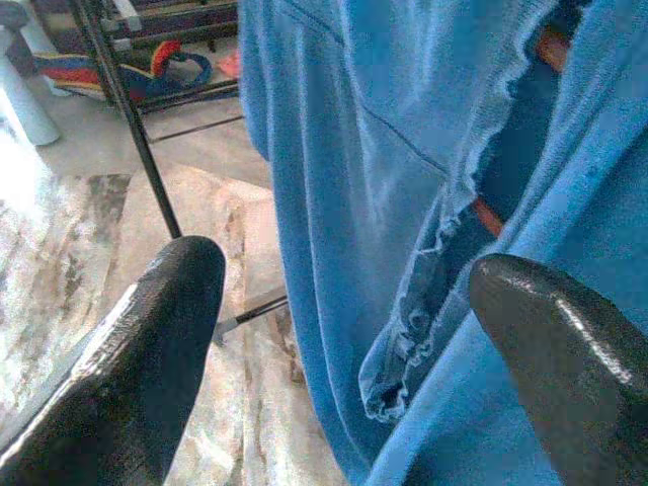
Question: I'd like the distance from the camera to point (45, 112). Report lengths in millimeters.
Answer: 1096

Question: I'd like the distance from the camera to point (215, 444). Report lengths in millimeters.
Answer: 699

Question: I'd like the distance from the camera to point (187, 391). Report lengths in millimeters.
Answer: 78

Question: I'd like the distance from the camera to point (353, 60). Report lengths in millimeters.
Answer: 177

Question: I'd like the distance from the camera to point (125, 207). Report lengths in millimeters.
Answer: 1003

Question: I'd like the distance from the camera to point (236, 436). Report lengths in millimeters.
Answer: 709

